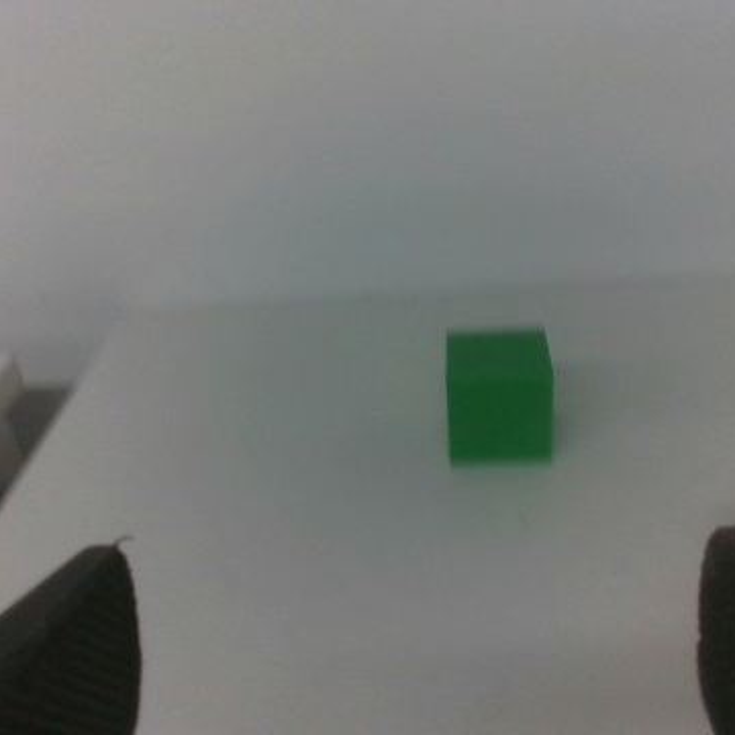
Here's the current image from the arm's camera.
Wider than 7 cm? I mean the green cube. True or false? -> false
